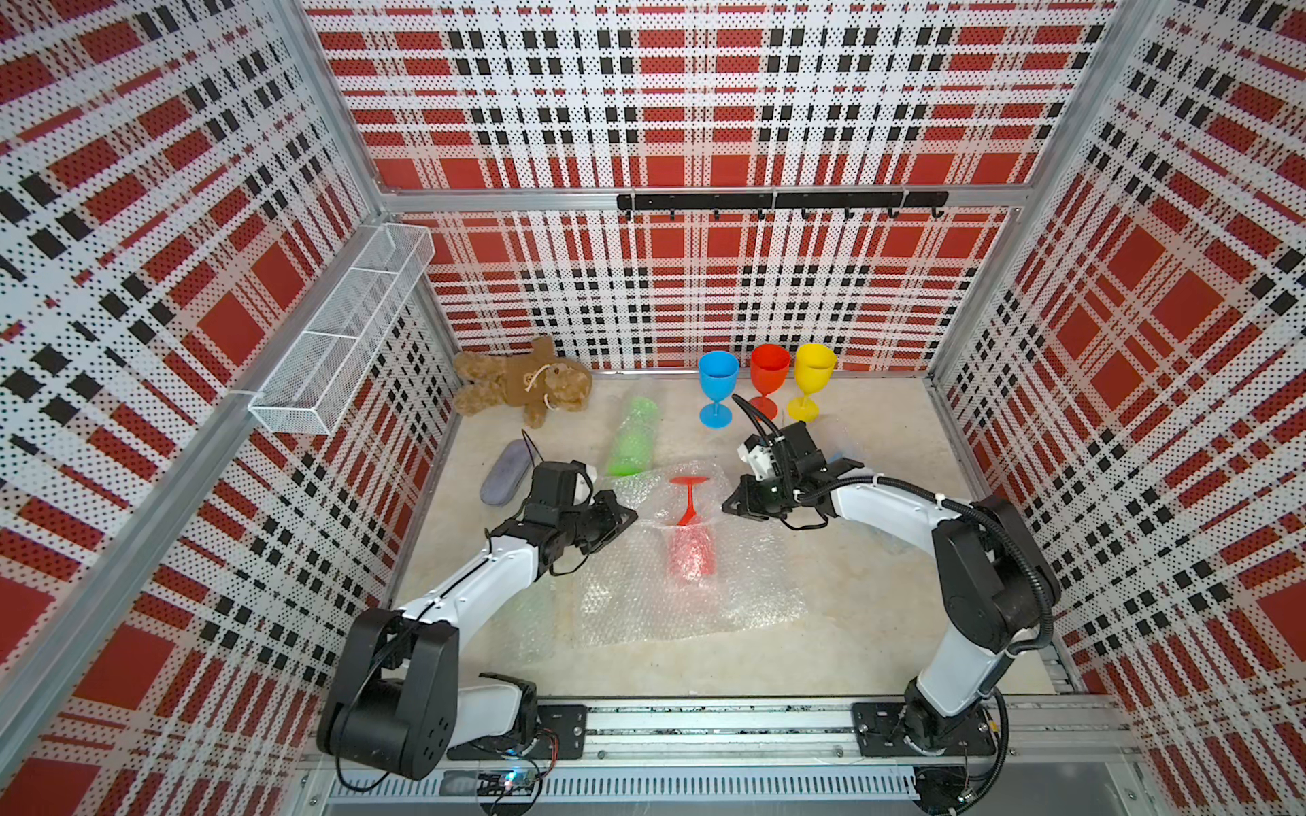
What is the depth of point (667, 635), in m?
0.83
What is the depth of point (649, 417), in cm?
107.3
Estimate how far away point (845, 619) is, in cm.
86.3
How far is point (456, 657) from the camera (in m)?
0.44
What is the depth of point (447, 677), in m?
0.43
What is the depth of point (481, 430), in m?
1.13
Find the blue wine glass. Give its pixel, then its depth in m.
(715, 415), 1.146 m
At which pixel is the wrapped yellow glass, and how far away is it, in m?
(811, 377), 1.053 m
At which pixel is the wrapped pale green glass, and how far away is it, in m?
(531, 613), 0.787 m
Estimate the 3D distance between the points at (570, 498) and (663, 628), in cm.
28.8
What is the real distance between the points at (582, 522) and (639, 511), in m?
0.15
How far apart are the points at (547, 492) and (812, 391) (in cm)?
63.5
